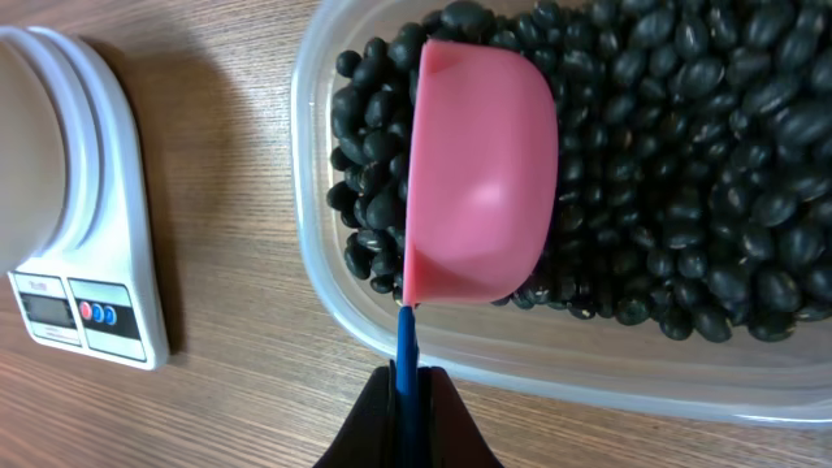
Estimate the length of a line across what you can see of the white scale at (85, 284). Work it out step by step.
True size ~ 21.5 cm
Edges: (47, 30), (95, 357)
Size in pixels = sqrt((95 - 47)**2 + (357 - 30)**2) = 331 px
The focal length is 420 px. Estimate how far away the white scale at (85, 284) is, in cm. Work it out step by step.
Distance from the camera = focal length * true size / size in pixels = 420 * 21.5 / 331 = 27.3 cm
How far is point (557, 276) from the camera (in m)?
0.13
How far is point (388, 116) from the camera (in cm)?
12.6
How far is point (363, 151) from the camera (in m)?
0.13
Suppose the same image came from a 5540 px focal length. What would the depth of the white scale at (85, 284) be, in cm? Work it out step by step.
Distance from the camera = focal length * true size / size in pixels = 5540 * 21.5 / 331 = 359.8 cm
